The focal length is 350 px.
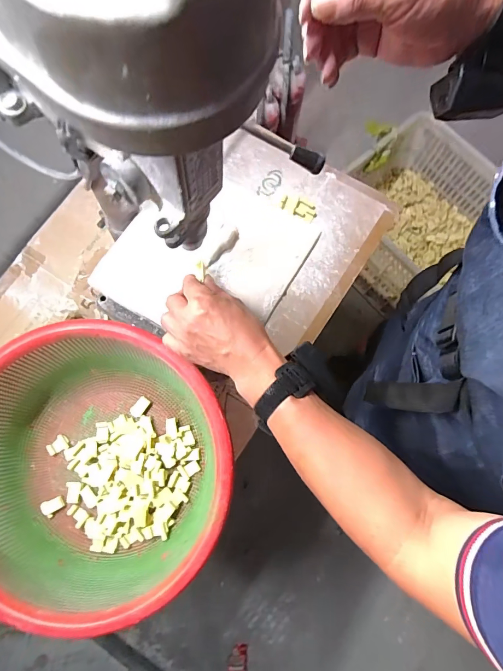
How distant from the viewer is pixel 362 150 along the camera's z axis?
53.11 inches

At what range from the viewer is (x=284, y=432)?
32.5 cm

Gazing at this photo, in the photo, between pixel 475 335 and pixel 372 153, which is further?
pixel 372 153

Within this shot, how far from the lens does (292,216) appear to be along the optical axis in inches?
30.79

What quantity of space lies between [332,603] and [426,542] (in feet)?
3.525

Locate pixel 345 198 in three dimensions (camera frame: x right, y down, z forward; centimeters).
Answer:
(19.8, -28.5, 80.5)

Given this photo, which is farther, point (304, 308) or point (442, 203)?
point (442, 203)

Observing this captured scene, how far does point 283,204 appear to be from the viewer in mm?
790

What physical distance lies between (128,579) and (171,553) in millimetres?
77

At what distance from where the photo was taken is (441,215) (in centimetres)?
136.6

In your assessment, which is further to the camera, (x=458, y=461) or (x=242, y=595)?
(x=242, y=595)

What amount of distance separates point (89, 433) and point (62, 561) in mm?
215

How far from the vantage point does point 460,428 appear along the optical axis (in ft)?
1.188

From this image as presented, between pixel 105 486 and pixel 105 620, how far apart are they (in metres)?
0.198

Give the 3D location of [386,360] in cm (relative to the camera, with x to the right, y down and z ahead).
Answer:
(22.8, 4.7, 61.7)

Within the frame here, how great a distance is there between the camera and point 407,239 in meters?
1.398

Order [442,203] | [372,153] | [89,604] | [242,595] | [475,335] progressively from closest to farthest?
1. [475,335]
2. [89,604]
3. [242,595]
4. [372,153]
5. [442,203]

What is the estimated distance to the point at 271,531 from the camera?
3.682 ft

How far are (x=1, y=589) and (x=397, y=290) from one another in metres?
1.235

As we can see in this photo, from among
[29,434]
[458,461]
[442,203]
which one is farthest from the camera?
[442,203]

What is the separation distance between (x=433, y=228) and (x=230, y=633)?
1.527m

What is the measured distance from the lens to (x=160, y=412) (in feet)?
2.088

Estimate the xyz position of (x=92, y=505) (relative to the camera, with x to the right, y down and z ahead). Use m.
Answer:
(-0.284, 0.305, 0.586)
